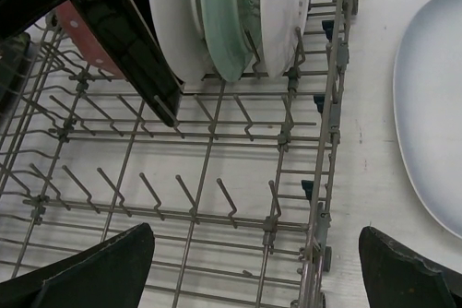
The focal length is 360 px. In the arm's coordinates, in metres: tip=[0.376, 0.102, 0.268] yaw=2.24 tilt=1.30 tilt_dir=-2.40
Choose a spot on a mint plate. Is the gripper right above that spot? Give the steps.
Mint plate: at (224, 14)
Going straight down, the gripper lands at: (300, 281)
Error right in the picture ≈ -0.054 m
Error up in the picture ≈ 0.226 m
Picture right, in the arm's axes = (cos(yaw), sin(yaw)) = (cos(2.24), sin(2.24)) = (-0.620, 0.784)
Picture up, in the arm's axes = (-sin(yaw), cos(yaw)) = (-0.784, -0.620)
Move = error right × picture right + error up × picture up = -0.054 × (-0.620, 0.784) + 0.226 × (-0.784, -0.620) = (-0.144, -0.182) m
Goal = tip + move = (0.376, 0.102) + (-0.144, -0.182) = (0.232, -0.080) m
Distance to move = √((-0.144)² + (-0.182)²) = 0.232 m
Lined up (within 0.02 m)? 0.232 ≥ 0.02, so no
